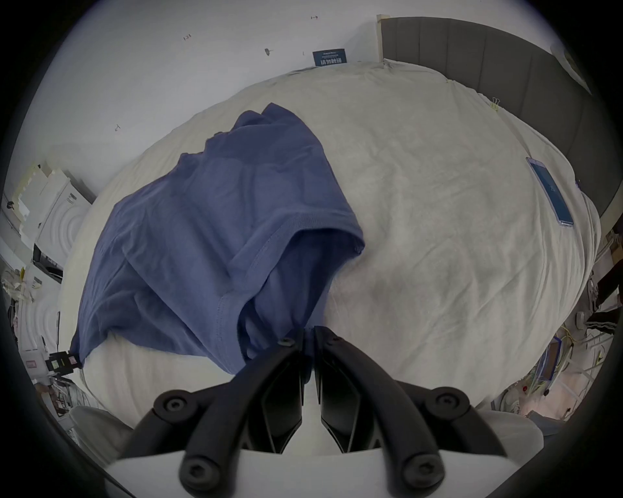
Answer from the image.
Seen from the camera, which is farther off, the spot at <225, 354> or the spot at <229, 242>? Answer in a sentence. The spot at <229, 242> is more distant.
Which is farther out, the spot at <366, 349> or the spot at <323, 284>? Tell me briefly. The spot at <323, 284>, by depth.
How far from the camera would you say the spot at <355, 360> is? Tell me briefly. Maybe 6.8 centimetres.
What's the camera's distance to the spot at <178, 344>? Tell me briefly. Maybe 15.0 centimetres.
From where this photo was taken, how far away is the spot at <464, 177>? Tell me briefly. Roughly 16.7 centimetres.
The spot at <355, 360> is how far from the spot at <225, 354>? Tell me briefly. About 12.6 centimetres, straight-line.
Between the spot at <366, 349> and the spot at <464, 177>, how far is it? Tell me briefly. Roughly 22.7 centimetres in a straight line.
